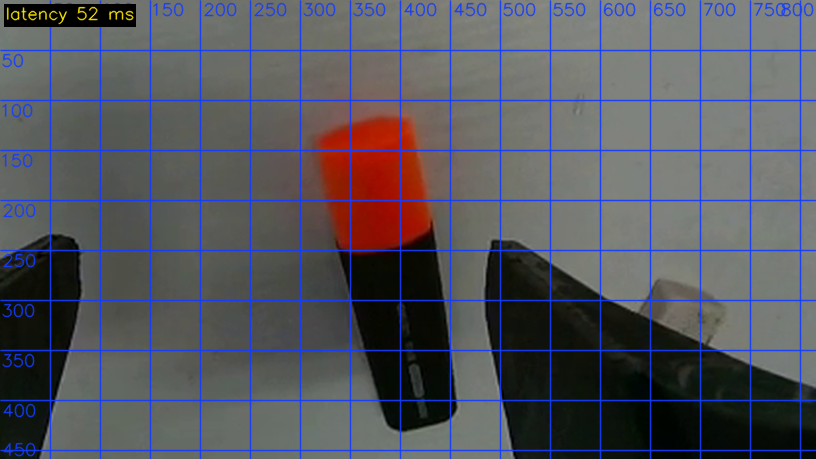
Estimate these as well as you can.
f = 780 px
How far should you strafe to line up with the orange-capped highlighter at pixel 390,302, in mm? Right by 29 mm.
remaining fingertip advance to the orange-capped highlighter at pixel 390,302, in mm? 30 mm.
